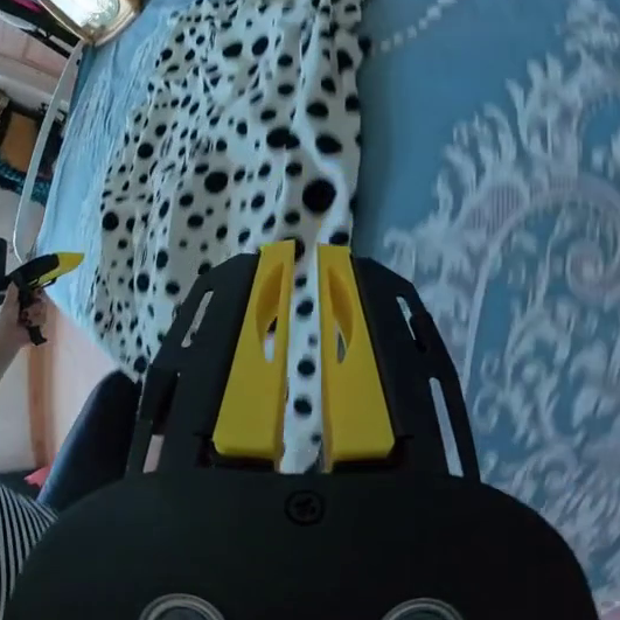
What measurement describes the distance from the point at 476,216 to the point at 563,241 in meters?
0.08

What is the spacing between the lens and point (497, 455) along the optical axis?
239 millimetres

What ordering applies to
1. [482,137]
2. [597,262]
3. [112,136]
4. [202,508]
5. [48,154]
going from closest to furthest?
[202,508], [597,262], [482,137], [112,136], [48,154]

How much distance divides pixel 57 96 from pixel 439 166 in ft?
5.31

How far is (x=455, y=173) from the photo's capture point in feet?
0.87

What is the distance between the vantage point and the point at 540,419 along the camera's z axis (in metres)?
0.22

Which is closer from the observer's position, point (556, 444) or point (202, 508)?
point (202, 508)

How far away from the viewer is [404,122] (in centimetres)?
29.2

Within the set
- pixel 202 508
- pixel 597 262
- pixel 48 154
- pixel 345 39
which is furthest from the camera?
pixel 48 154

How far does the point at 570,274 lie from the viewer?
213mm

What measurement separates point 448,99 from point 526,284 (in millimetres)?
195

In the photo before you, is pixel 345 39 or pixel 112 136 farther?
pixel 112 136

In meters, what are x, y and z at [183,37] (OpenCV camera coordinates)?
(-0.289, -0.596, 0.532)

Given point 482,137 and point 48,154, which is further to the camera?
point 48,154

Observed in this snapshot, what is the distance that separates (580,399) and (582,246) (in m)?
0.12

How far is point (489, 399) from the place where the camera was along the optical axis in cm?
24.7

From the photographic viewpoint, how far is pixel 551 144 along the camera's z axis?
21.4 centimetres

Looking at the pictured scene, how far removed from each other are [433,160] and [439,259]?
0.319 ft

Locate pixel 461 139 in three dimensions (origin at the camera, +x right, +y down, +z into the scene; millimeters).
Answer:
(145, -156, 260)

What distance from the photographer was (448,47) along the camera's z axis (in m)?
0.26

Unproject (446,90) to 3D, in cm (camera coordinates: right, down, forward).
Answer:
(14.2, -21.7, 26.5)

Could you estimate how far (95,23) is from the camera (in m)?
0.85

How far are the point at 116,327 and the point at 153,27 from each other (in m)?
0.90
